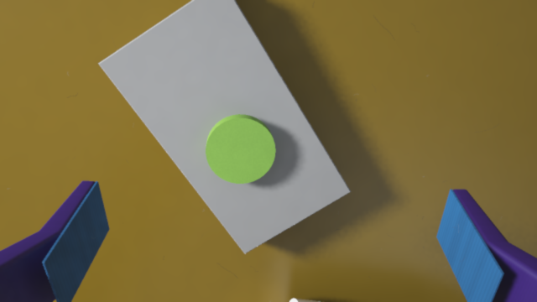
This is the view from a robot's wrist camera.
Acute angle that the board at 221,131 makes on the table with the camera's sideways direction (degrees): 58°
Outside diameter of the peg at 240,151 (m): 0.03 metres
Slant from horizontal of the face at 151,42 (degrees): 0°
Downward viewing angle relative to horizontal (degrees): 70°
